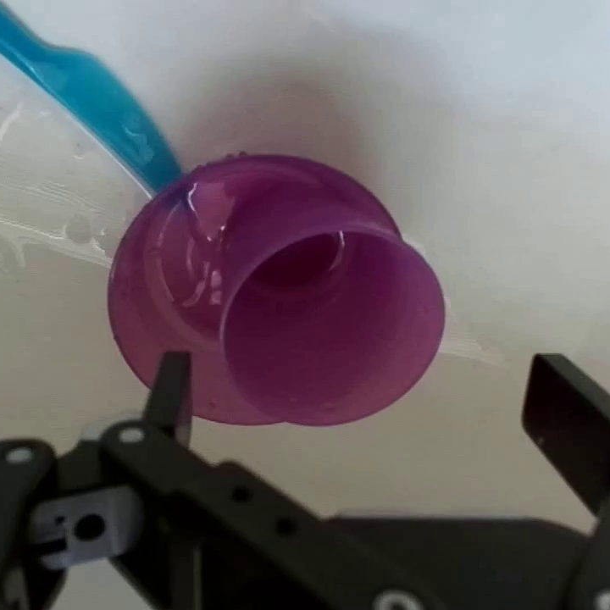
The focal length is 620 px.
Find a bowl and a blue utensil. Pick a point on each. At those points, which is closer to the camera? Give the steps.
Bowl: pixel (148, 323), depth ~ 27.5 cm
Blue utensil: pixel (91, 92), depth ~ 25.0 cm
Compare the depths: 25.0 < 27.5
Closer: blue utensil
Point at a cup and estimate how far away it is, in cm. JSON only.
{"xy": [334, 338], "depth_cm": 26.9}
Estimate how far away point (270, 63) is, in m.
0.248
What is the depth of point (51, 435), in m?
0.331
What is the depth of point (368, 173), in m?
0.271
